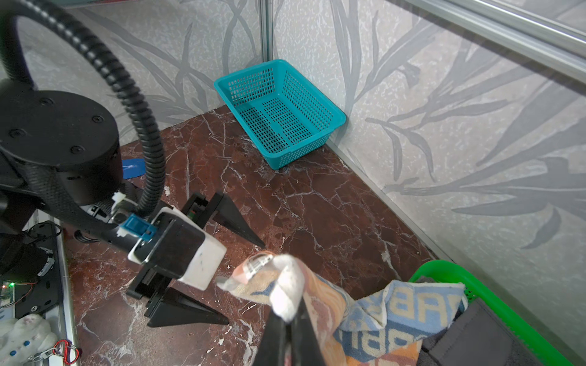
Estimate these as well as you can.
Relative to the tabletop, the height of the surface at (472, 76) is 31cm.
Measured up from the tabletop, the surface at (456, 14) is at 37cm.
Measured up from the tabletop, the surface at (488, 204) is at 15cm.
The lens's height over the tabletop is 49cm.
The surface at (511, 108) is 30cm above the tabletop.
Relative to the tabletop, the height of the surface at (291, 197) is 0cm.
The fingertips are 38cm off the tabletop.
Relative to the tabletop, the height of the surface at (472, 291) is 9cm.
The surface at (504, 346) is 9cm above the tabletop.
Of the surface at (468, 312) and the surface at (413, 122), the surface at (413, 122) is higher.
